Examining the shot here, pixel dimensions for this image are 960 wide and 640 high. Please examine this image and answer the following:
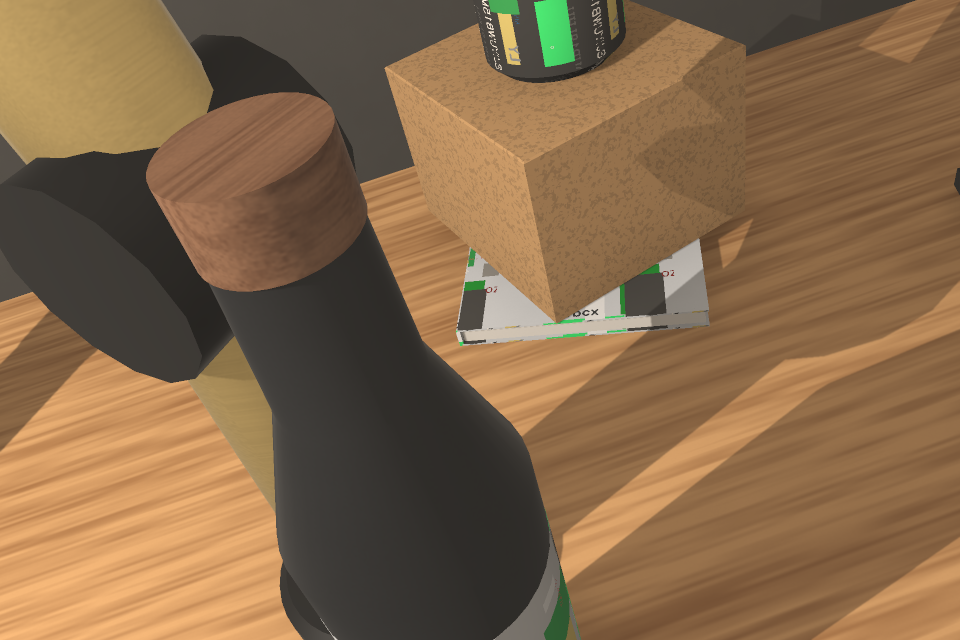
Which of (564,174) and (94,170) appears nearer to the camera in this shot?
(94,170)

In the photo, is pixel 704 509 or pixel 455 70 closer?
pixel 704 509

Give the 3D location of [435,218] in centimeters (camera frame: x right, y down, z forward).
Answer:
(-2.7, -6.1, 50.7)

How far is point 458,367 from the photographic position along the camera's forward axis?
1.353 ft

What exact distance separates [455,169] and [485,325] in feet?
0.257

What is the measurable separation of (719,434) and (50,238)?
0.267 meters

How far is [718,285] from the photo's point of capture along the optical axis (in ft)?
1.364

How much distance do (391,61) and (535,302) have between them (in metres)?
0.299

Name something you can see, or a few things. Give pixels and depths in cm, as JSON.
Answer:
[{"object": "box", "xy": [580, 155], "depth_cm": 35.6}]

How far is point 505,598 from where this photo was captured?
0.182 metres

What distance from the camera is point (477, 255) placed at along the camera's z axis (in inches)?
17.92

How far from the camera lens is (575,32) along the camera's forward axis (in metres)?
0.363

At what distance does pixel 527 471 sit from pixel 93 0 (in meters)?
0.129

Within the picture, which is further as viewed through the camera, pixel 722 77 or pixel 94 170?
pixel 722 77

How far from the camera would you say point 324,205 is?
12.6 centimetres

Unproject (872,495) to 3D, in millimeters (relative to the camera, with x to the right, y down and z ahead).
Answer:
(148, 66, 318)

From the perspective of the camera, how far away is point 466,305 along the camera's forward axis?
1.403ft

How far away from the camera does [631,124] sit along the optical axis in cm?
36.2
